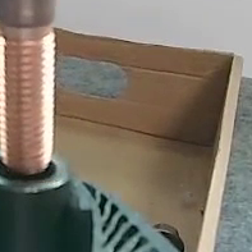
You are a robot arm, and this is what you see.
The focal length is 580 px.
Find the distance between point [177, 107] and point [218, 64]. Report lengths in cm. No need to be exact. 4 cm
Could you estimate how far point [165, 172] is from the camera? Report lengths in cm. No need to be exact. 36 cm
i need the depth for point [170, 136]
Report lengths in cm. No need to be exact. 39 cm
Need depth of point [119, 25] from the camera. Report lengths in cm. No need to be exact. 48 cm
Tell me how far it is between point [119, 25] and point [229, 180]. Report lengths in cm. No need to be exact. 18 cm
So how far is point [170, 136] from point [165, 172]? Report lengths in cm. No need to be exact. 4 cm
